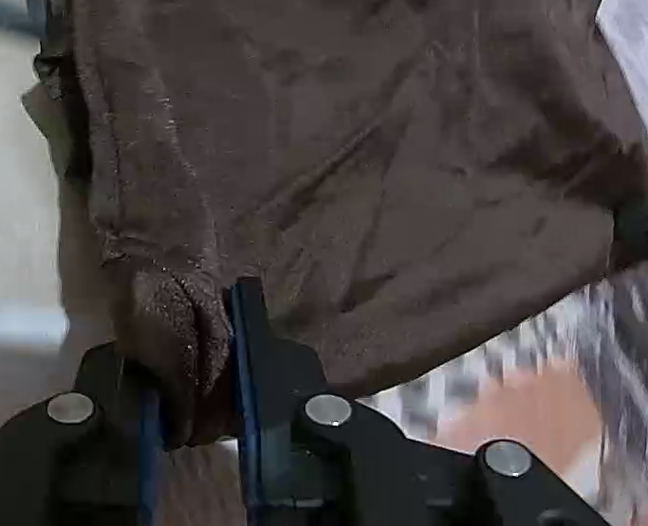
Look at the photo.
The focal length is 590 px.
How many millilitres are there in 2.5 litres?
There are 2500 millilitres in 2.5 litres.
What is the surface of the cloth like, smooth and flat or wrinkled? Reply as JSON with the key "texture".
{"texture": "wrinkled"}
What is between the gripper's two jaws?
A fold of brown fabric
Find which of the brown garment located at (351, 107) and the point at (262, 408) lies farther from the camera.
The brown garment located at (351, 107).
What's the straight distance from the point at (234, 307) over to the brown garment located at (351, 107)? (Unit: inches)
3.2 inches.
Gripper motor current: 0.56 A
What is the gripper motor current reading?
The gripper motor current is 0.56 A.
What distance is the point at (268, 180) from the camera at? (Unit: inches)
5.4 inches.
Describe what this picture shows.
A black gripper with blue-lined jaws is pinching the edge of a piece of brown fabric, with a blurry patterned surface visible at the lower right.
